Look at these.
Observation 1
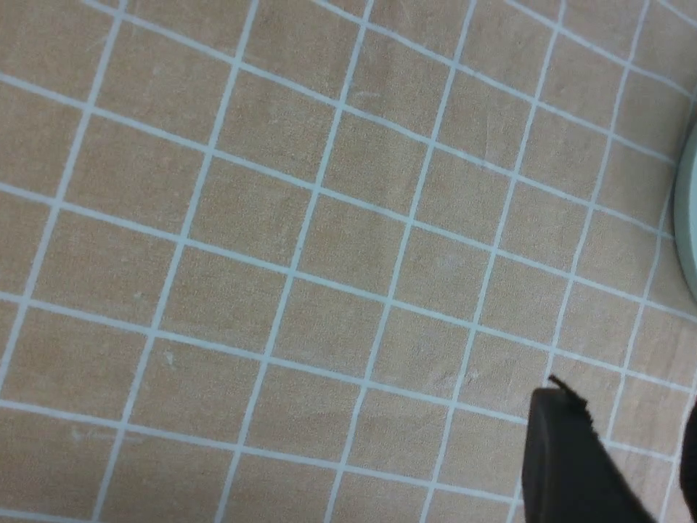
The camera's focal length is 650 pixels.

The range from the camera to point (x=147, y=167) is 10.5 inches.
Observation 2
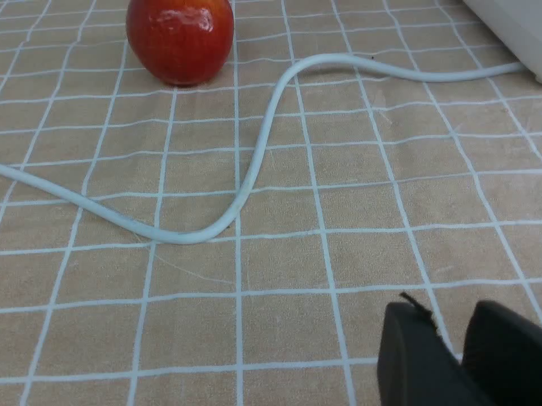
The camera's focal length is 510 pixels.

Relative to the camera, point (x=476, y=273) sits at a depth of 10.5 inches.
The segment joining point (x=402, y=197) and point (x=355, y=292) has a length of 3.1 inches.
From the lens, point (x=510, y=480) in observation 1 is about 13.1 inches away.
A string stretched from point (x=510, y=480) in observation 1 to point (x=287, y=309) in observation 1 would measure 5.9 inches.
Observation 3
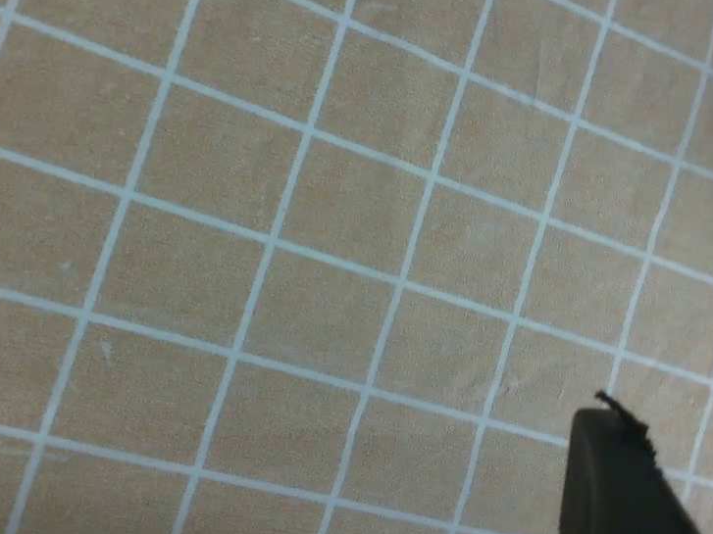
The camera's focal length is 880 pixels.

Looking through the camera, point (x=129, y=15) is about 10.5 inches away.
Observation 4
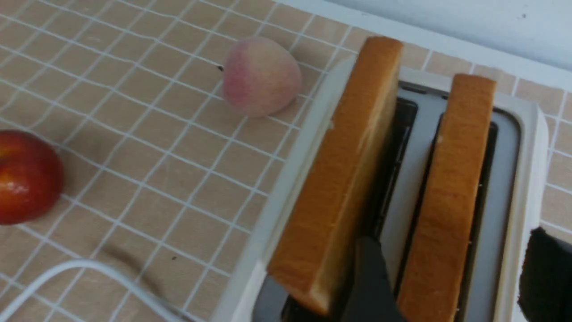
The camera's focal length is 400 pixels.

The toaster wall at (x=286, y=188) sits 7.7 inches from the camera.
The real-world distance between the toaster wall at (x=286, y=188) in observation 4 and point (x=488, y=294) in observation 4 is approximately 3.9 inches.
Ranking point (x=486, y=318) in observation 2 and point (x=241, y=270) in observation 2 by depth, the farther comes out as point (x=241, y=270) in observation 2.
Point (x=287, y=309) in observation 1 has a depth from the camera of 11.4 inches.
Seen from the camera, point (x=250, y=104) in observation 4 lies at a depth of 14.7 inches.
